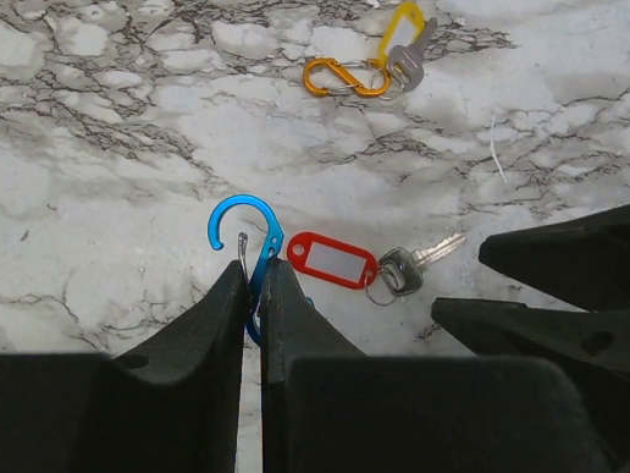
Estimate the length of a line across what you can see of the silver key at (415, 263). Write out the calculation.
True size: about 5.2 cm
Endpoints: (383, 280), (464, 240)
Apparent size = sqrt((464 - 383)^2 + (280 - 240)^2) = 90 px
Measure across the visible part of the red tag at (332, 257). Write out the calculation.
True size: about 2.1 cm
Endpoints: (326, 279), (338, 241)
Apparent size = sqrt((338 - 326)^2 + (279 - 241)^2) = 40 px
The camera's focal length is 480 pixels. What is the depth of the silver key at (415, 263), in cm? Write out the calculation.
Distance from the camera = focal length * true size / apparent size = 480 * 5.2 / 90 = 27.7 cm
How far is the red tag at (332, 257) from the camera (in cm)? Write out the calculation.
Distance from the camera = focal length * true size / apparent size = 480 * 2.1 / 40 = 25.2 cm
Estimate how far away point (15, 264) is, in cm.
24.7
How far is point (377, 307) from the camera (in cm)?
25.4
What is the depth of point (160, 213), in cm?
25.7
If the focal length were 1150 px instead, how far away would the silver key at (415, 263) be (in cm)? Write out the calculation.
Distance from the camera = focal length * true size / apparent size = 1150 * 5.2 / 90 = 66.4 cm
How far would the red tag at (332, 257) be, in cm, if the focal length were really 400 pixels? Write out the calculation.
Distance from the camera = focal length * true size / apparent size = 400 * 2.1 / 40 = 21.0 cm
